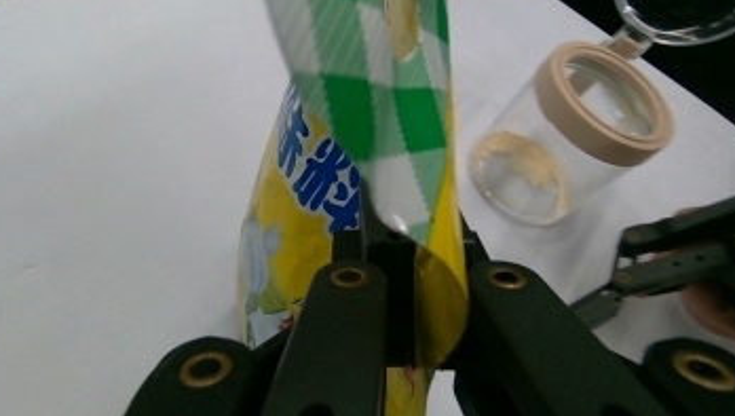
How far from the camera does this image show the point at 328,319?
0.064 meters

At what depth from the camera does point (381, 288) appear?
0.071 m

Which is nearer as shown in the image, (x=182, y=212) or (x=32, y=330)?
(x=32, y=330)

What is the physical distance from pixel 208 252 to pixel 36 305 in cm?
7.5

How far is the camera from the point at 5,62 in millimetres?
243

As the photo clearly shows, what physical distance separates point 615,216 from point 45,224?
36.5 cm

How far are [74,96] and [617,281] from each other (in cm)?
29.9

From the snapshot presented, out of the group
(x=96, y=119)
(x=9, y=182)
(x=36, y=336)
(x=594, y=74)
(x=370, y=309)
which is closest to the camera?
(x=370, y=309)

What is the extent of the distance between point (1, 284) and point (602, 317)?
27.2 centimetres

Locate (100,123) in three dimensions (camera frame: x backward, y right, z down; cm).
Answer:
(-24.4, -14.6, -4.6)

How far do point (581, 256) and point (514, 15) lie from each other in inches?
10.00

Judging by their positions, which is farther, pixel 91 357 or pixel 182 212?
pixel 182 212

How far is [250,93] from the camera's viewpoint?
0.950ft

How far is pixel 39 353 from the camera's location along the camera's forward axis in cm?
18.4

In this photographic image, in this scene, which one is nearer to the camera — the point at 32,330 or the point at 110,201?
the point at 32,330

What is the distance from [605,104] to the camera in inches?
11.10

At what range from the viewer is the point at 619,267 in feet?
0.779

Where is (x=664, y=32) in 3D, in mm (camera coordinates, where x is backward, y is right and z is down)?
(-271, 174, -103)

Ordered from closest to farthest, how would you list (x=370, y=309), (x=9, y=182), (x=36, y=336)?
(x=370, y=309) → (x=36, y=336) → (x=9, y=182)

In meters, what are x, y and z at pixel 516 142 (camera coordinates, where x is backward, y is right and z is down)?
(-0.278, 0.089, -0.040)

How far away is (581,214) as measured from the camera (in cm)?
33.7

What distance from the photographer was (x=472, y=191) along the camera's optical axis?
312mm

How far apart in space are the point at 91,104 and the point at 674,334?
38.9 cm
